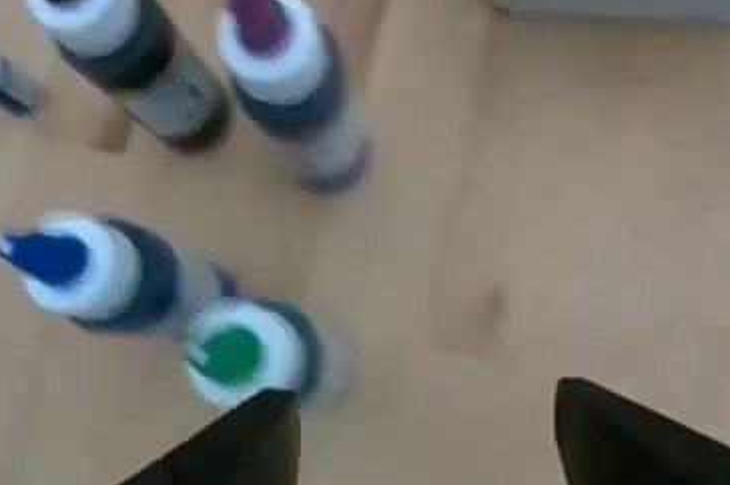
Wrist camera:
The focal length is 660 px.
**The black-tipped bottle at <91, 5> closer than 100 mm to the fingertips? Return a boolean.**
False

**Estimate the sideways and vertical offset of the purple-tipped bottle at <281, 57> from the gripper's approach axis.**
34 mm to the left, 53 mm up

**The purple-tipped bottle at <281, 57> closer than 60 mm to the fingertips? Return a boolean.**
False

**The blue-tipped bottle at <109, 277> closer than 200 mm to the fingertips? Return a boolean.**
True

